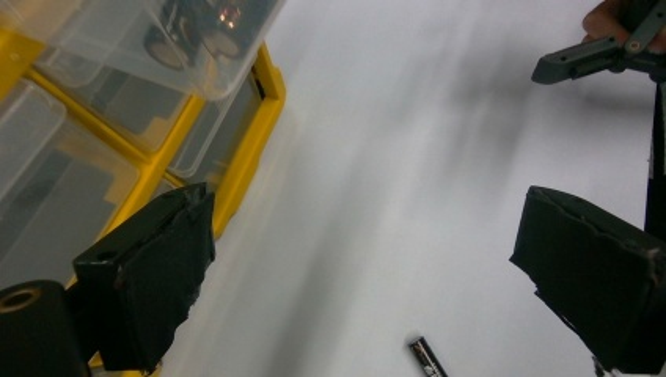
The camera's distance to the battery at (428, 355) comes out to 10.0 in.
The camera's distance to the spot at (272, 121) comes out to 12.8 in.
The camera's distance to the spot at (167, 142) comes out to 8.2 in.
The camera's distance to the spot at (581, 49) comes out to 7.8 in.
